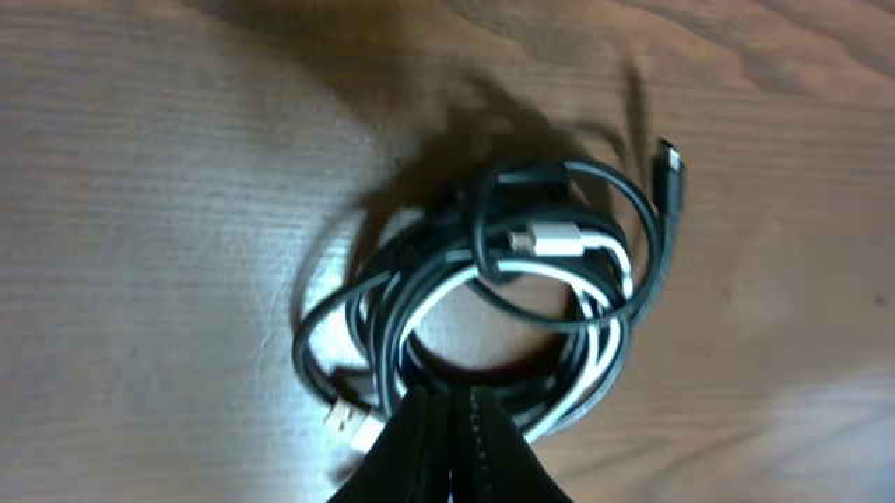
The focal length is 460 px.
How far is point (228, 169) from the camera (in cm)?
12.9
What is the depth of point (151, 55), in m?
0.112
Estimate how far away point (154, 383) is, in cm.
15.3
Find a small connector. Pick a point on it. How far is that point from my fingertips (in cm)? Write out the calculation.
Where the fingertips would meet: pixel (446, 412), depth ≈ 9.5 cm
Small connector: pixel (355, 424), depth ≈ 16.7 cm
Forward = object depth - fingertip depth = 16.7 - 9.5 = 7.2 cm
Right of the fingertips ≈ -3.4 cm
Down from the fingertips ≈ 3.0 cm
Straight-line distance = √(forward² + right² + down²) = √(7.2² + (-3.4)² + 3.0²) = 8.5 cm
